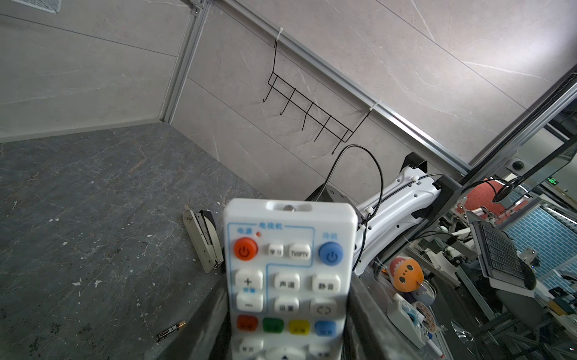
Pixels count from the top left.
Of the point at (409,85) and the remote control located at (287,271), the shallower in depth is the remote control located at (287,271).
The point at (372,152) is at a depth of 703 millimetres.
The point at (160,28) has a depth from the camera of 615 millimetres.
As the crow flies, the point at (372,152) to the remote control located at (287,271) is 703 millimetres.
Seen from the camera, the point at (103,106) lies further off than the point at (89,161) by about 104 millimetres.
